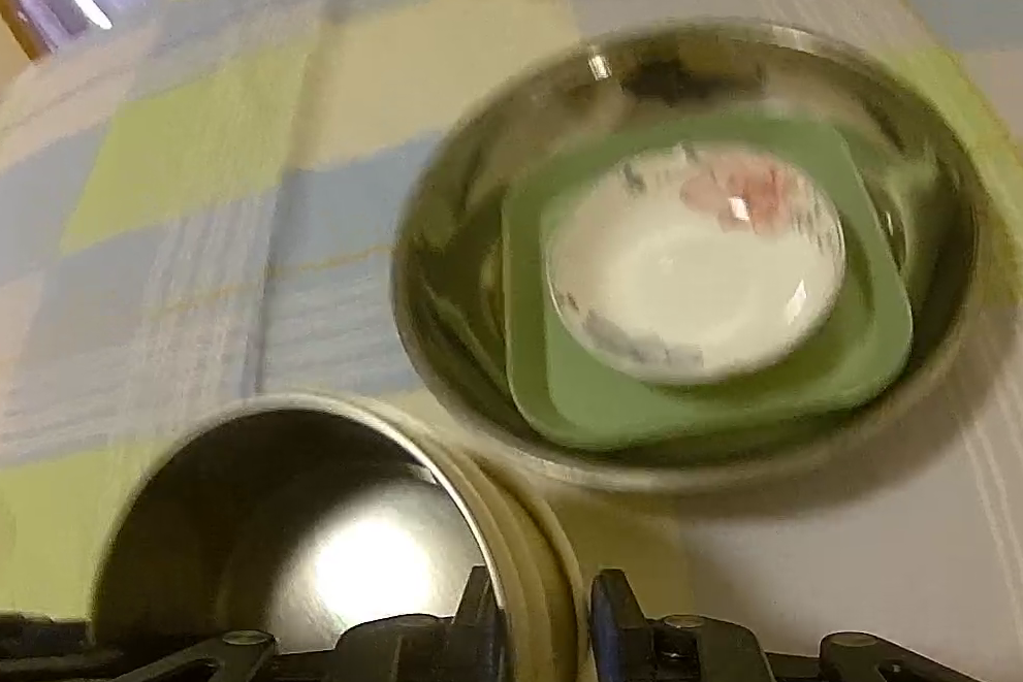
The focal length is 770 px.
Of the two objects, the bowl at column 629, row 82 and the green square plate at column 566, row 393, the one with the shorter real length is the green square plate.
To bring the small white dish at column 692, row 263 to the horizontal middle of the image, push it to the left.
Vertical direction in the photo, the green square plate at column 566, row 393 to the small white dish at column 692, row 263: up.
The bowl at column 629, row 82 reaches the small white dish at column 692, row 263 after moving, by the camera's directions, 19mm right, 84mm down and 25mm back.
